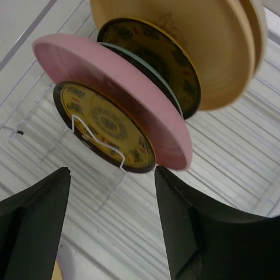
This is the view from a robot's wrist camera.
In gripper-forward terms, how far away is the racked plates near (113, 99) from the tips? Answer: 9.2 centimetres
